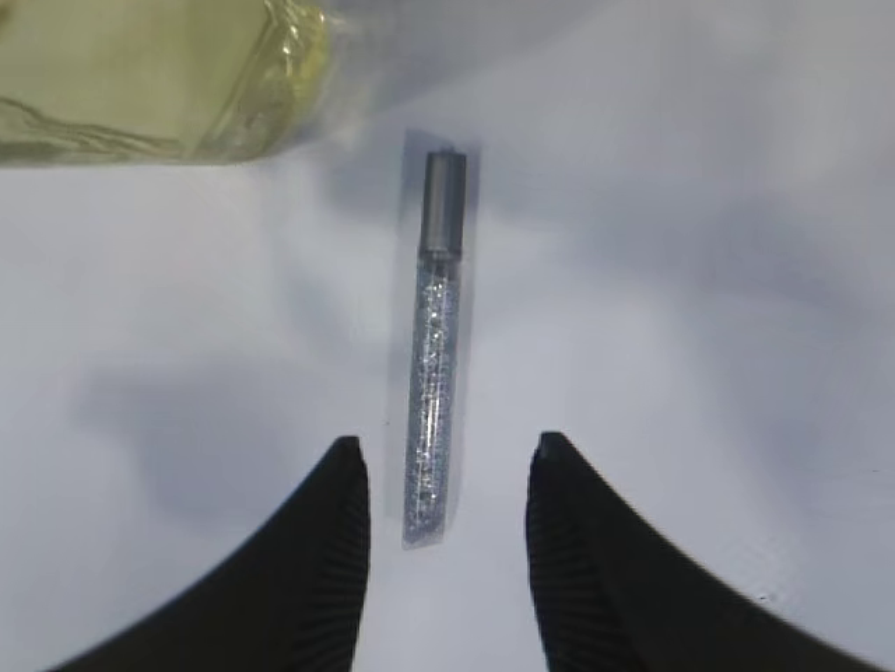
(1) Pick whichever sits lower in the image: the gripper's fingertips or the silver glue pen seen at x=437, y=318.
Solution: the gripper's fingertips
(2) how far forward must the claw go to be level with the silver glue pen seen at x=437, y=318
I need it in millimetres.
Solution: 94 mm
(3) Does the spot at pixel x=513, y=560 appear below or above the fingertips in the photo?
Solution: below
